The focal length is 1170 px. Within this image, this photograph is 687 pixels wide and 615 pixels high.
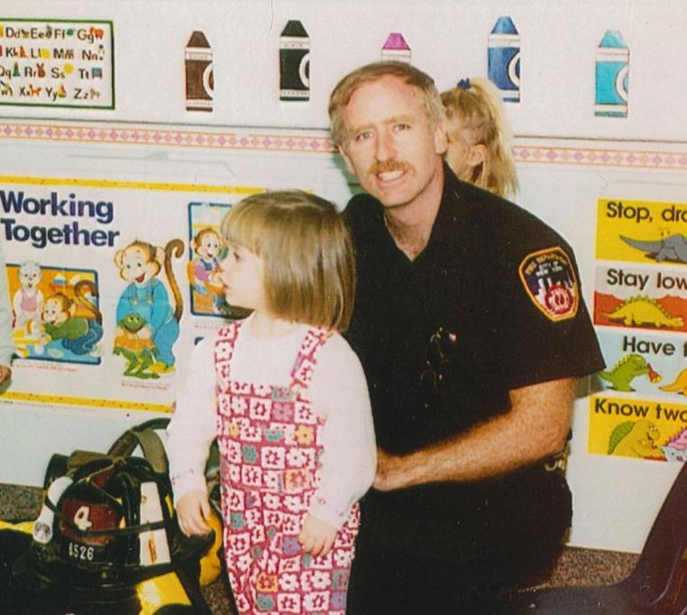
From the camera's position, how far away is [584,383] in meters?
2.06

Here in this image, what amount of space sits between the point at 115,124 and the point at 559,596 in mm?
1103

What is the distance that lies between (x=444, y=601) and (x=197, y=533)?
0.40 meters

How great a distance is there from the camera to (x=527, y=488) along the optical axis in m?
1.75

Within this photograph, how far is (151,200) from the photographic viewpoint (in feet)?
6.87

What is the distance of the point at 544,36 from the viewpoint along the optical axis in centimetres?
182

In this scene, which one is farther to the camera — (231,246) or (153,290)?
(153,290)

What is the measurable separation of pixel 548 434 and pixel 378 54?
2.19 ft

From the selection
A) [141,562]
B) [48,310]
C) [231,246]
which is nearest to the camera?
[231,246]

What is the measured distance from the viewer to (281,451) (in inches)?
61.4

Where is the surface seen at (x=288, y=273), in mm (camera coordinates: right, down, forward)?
(-72, -45, 1551)

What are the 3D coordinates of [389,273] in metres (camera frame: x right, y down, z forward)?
(0.07, -0.05, 1.77)

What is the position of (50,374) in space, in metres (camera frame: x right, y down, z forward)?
(-0.57, 0.13, 2.29)

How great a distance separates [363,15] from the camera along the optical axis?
1.87m

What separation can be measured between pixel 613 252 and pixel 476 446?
0.46m

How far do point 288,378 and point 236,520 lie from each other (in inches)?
8.6

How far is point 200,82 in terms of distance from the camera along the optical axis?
2.00m

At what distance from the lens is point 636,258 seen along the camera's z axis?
1944 mm

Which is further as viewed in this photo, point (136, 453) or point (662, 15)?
point (136, 453)

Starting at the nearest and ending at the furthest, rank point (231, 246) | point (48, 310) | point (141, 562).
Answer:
1. point (231, 246)
2. point (141, 562)
3. point (48, 310)

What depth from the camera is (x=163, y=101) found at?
204cm

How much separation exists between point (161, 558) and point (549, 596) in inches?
24.6

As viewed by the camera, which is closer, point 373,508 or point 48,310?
point 373,508
